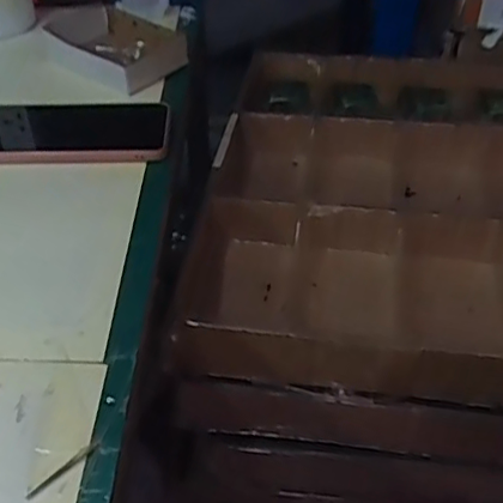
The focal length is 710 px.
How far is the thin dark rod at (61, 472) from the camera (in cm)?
34.0
